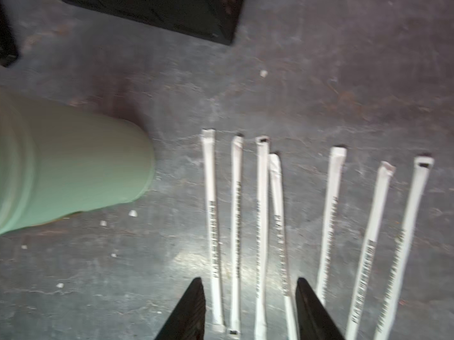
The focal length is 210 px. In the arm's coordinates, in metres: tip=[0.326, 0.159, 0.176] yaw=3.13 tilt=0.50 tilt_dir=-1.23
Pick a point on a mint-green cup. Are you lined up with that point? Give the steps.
Mint-green cup: pixel (67, 160)
Going straight down, the gripper lands at: (278, 218)
Gap right in the picture ≈ -0.158 m
Gap up in the picture ≈ 0.057 m
Picture right, in the arm's axes = (cos(yaw), sin(yaw)) = (cos(3.13), sin(3.13)) = (-1.000, 0.012)
Picture up, in the arm's axes = (-sin(yaw), cos(yaw)) = (-0.012, -1.000)
Move = gap right × picture right + gap up × picture up = -0.158 × (-1.000, 0.012) + 0.057 × (-0.012, -1.000) = (0.157, -0.059) m
New position = tip + move = (0.326, 0.159) + (0.157, -0.059) = (0.483, 0.100) m
Distance to move = √(0.157² + (-0.059)²) = 0.168 m
Lined up (within 0.02 m)? 0.168 ≥ 0.02, so no
